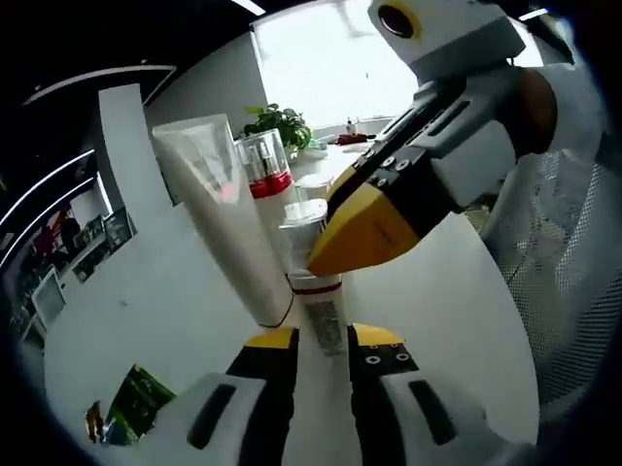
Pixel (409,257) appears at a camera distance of 23 cm.
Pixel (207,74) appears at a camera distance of 198 cm.
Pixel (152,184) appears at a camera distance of 213 cm.
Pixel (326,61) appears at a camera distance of 176 cm.
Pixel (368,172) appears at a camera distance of 11 cm.
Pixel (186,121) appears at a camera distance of 8 cm.
